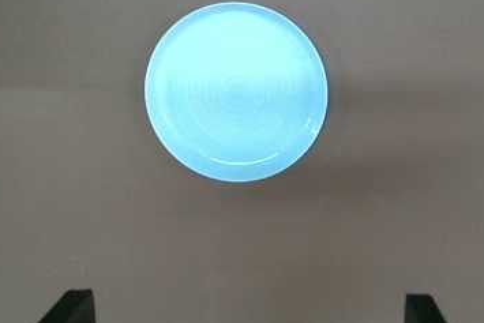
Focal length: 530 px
Q1. how much do we translate the arm in the plane normal to the approach direction to target the plate at (236, 86)
A: left 4.1 centimeters / up 4.4 centimeters
B: right 4.1 centimeters / down 4.4 centimeters
C: left 4.1 centimeters / down 4.4 centimeters
D: right 4.1 centimeters / up 4.4 centimeters
A1. A

Q2. Tell me the distance from the viewpoint to the plate at (236, 86).
A: 83.5 centimeters
B: 55.1 centimeters
A2. B

